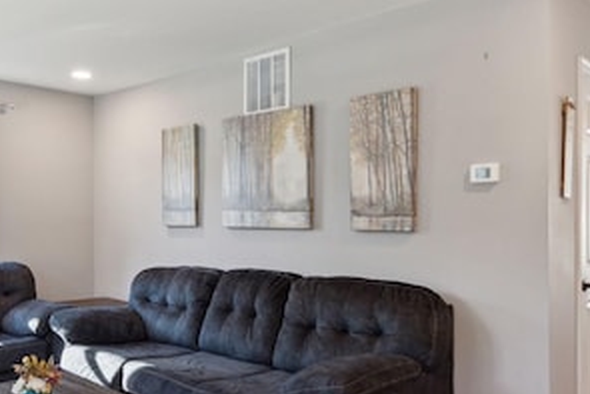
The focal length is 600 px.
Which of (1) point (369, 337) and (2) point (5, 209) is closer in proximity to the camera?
(1) point (369, 337)

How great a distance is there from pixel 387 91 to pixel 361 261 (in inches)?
39.2

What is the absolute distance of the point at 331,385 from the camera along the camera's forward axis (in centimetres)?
253

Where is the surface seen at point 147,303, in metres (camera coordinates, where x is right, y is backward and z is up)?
(-1.09, -4.25, -0.77)

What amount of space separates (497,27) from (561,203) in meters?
0.93

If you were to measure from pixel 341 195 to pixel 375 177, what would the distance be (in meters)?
0.29

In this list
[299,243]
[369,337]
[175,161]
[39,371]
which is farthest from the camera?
[175,161]

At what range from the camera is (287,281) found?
12.3ft

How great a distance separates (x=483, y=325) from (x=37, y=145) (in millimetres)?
3870

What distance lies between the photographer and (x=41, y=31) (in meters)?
3.62

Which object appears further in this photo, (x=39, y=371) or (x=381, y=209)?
(x=381, y=209)

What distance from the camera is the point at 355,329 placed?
3.25 m

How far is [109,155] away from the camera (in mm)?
5395

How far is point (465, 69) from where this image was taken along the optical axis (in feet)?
10.8

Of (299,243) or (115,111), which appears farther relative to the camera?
(115,111)

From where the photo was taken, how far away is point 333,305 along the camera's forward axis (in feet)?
11.0

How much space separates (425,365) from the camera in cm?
304

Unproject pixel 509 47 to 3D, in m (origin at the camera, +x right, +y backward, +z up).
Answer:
(1.03, -3.16, 0.74)

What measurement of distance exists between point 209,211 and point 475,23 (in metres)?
2.27

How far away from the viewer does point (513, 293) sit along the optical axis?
311cm

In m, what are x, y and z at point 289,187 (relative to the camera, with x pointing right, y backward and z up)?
(-0.06, -3.96, 0.06)

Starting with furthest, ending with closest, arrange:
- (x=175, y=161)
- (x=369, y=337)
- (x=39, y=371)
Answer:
(x=175, y=161), (x=369, y=337), (x=39, y=371)

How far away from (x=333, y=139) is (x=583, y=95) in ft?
4.42
